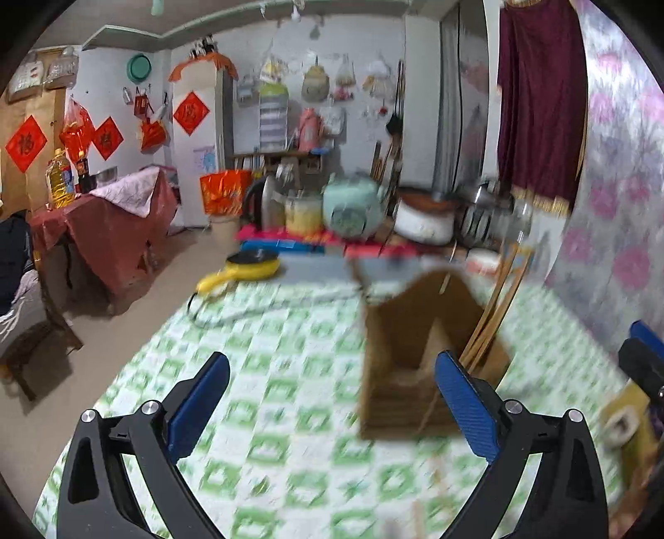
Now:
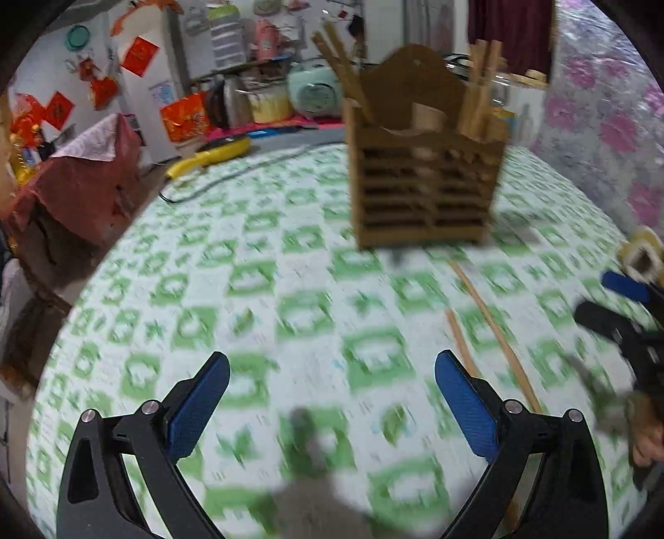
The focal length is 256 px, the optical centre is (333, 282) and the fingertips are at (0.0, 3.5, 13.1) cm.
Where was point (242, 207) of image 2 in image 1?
[264, 365]
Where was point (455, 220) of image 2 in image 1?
[449, 418]
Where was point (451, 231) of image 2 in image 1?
[443, 427]
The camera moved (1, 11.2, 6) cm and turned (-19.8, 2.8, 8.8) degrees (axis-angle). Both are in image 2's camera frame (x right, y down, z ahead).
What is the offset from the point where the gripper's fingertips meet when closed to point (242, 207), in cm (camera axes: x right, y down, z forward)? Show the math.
Match in image 1: (264, 365)
Lens distortion: too large to triangulate
Estimated depth ≈ 32.1 cm
Right of the camera ≈ -12.3 cm
Down from the camera ≈ -10.2 cm
Offset = (right, down, depth) - fingertips = (-12.3, -10.2, 32.1) - (0.0, 3.5, 13.1) = (-12.3, -13.7, 19.0) cm
Would closing now pinch that exact spot? no
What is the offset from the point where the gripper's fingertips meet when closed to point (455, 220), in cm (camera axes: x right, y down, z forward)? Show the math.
Match in image 1: (449, 418)
Lens distortion: too large to triangulate
Estimated depth ≈ 22.7 cm
Right of the camera ≈ 12.0 cm
Down from the camera ≈ -6.1 cm
Offset = (right, down, depth) - fingertips = (12.0, -6.1, 22.7) - (0.0, 3.5, 13.1) = (12.0, -9.6, 9.6) cm
Would closing now pinch that exact spot? no
